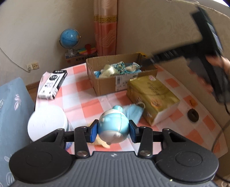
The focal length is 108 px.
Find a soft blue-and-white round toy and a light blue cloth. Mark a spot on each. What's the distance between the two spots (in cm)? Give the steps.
Soft blue-and-white round toy: at (113, 127), depth ~ 12.0 cm
Light blue cloth: at (133, 113), depth ~ 25.3 cm
Offset across the image ~ 4.8 cm
Depth offset = 25.3 - 12.0 = 13.3 cm
Distance = sqrt(offset across the image**2 + depth offset**2) = sqrt(4.8**2 + 13.3**2) = 14.1 cm
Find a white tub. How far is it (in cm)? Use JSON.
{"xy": [47, 122], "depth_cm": 18.4}
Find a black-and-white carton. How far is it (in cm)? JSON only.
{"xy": [53, 85], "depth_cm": 34.0}
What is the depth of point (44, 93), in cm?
31.1
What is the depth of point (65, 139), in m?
0.087
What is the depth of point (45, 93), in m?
0.310
